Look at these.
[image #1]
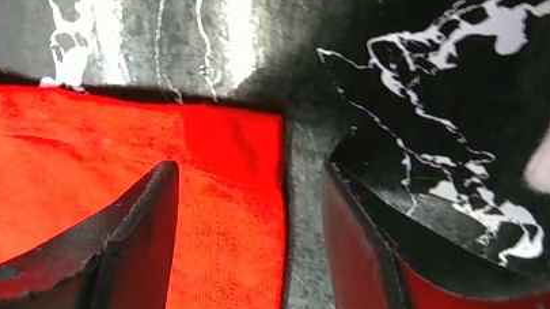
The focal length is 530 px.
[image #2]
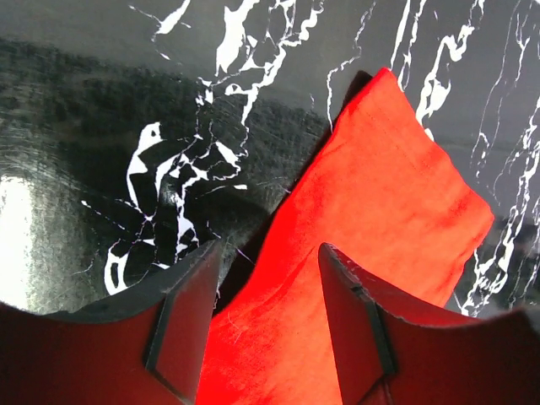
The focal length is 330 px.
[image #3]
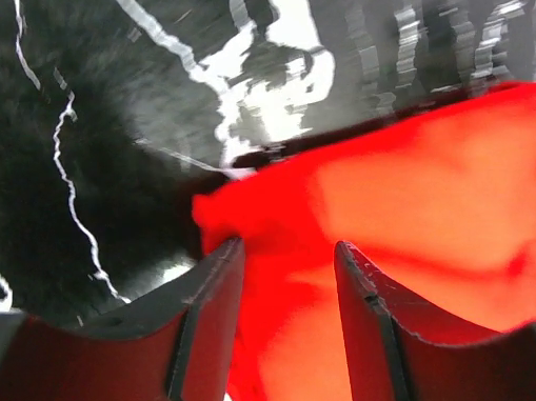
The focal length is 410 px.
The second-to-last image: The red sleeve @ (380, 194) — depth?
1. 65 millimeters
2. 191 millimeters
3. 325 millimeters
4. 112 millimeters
2
